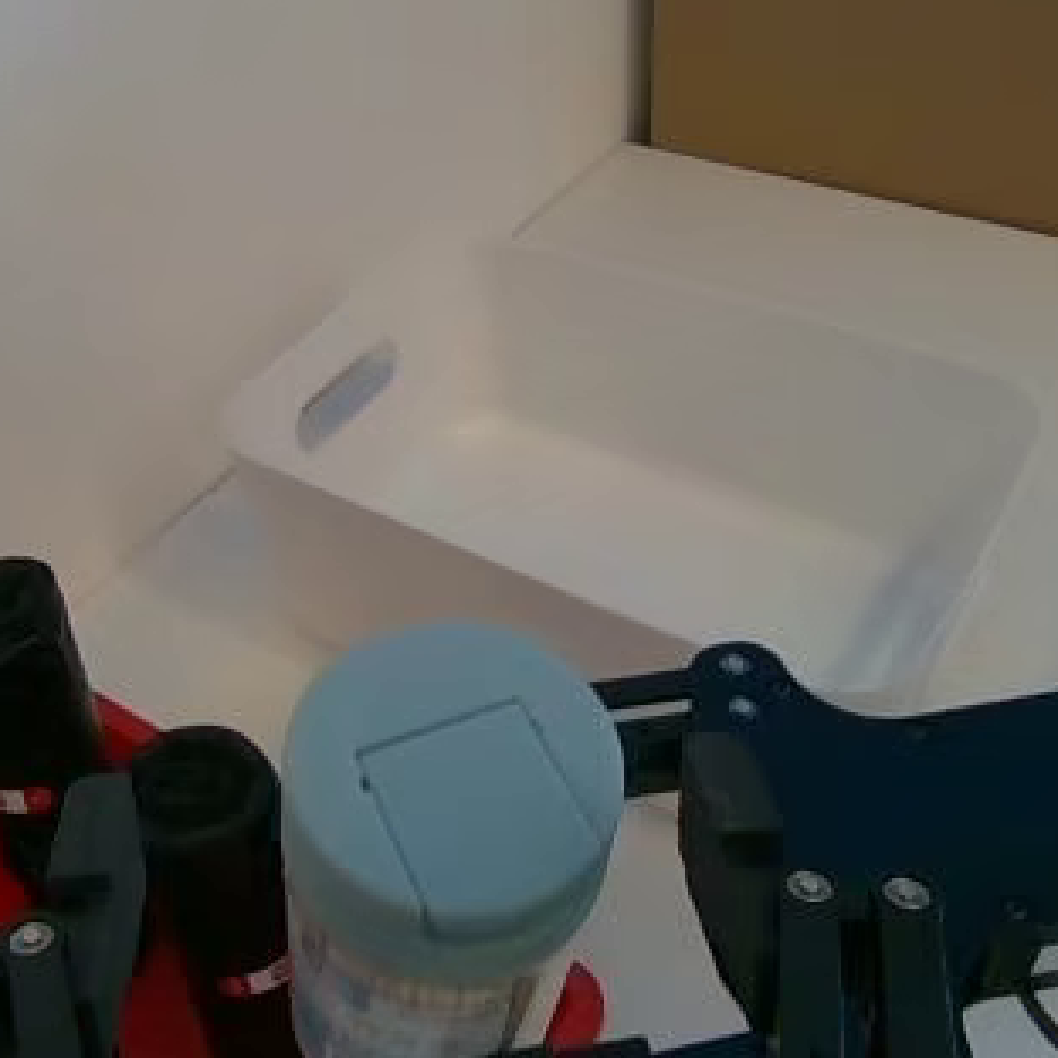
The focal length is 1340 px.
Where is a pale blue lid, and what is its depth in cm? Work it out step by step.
Location: (452, 768)
Edge pixels: (452, 625), (452, 978)
Apparent size = 978 - 625 = 353 px
True size: about 4.9 cm
Distance = focal length * true size / apparent size = 1340 * 4.9 / 353 = 18.6 cm
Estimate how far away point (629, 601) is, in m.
0.618
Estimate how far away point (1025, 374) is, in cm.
73.1
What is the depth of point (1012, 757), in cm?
23.6
